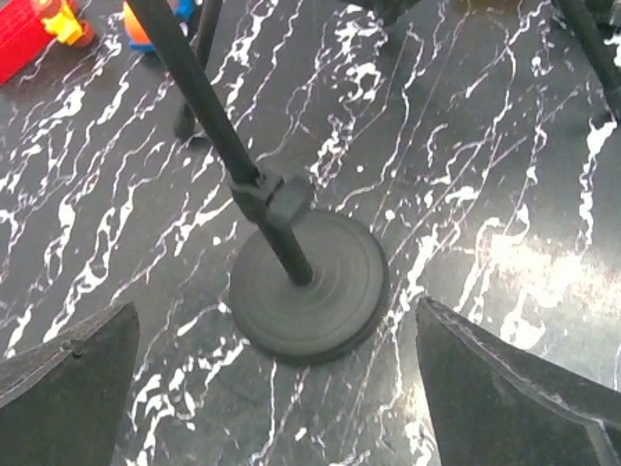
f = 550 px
Question: Which one's further back, point (x=305, y=232) or point (x=273, y=448)?
Answer: point (x=305, y=232)

Question: Does point (x=445, y=27) or point (x=151, y=452) sit farther from the camera?
Answer: point (x=445, y=27)

Question: Distance of point (x=566, y=9) from the lens? Use metres.
Answer: 0.35

Question: When you look at this photo, can you tell me which of the two, point (x=63, y=300) or point (x=569, y=418), is positioned farther away from the camera that took it?
Answer: point (x=63, y=300)

Question: So how far is point (x=151, y=452) from point (x=566, y=9)? Use metres.
Answer: 0.40

Question: distance point (x=273, y=448) and point (x=445, y=27)
Use metres.
Answer: 0.37

